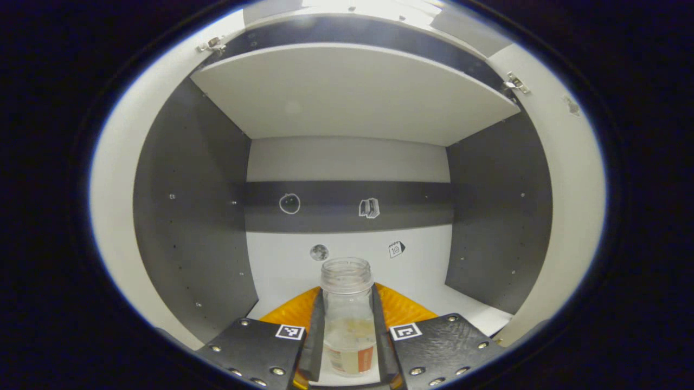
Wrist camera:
range to the point at (376,245) - 36.7 centimeters
closest between the white cabinet shelf @ (434,281) and the point at (268,119) - the point at (268,119)
distance camera to the point at (348,207) - 36.4 centimeters
depth to the point at (300,111) - 25.6 centimeters
the point at (381,146) depth value - 38.5 centimeters
the point at (385,180) depth from viewpoint - 37.9 centimeters
measured depth of the point at (234,146) - 26.8 centimeters
